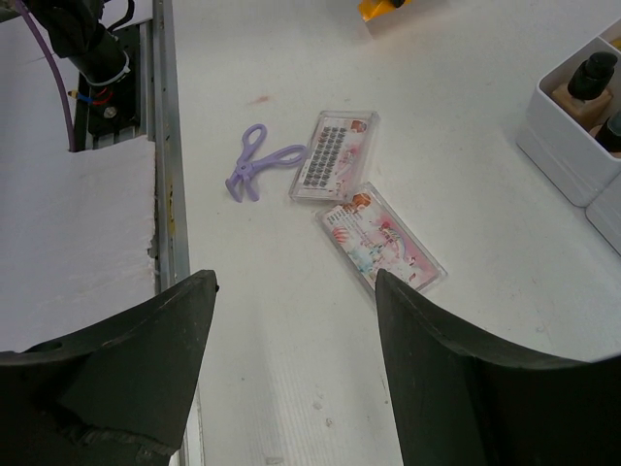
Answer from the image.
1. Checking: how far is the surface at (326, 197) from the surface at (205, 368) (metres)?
That's roughly 0.192 metres.
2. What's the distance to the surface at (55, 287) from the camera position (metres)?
0.404 metres or so.
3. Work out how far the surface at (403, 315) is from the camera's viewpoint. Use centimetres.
The surface at (403, 315) sits about 10.7 centimetres away.
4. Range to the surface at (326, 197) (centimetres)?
The depth is 36.7 centimetres.
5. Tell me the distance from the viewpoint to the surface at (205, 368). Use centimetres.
About 33.6 centimetres.
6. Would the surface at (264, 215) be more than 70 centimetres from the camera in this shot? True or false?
false
